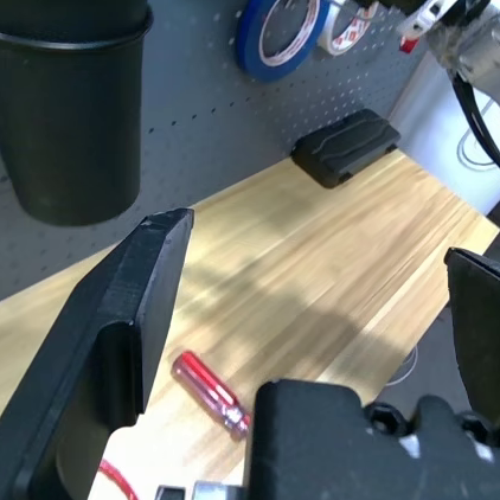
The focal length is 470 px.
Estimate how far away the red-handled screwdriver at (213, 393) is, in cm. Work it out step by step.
True span ≈ 2.3 cm
Edge pixels: (204, 403), (224, 384)
Span in the image = √((224 - 204)² + (403 - 384)²) = 28 px
Depth = focal length · true span / span in the image = 470 · 2.3 / 28 = 38.6 cm
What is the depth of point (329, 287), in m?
0.537
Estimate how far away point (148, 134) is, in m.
0.395
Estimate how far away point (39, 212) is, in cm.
23.8
